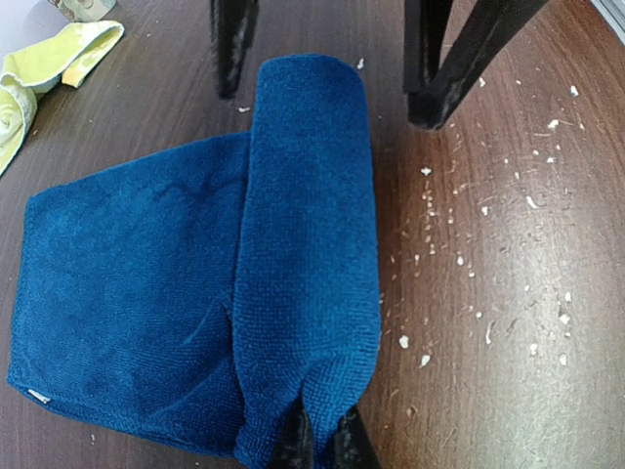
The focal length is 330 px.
end effector tip to the blue cloth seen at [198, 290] distance: 68 millimetres.
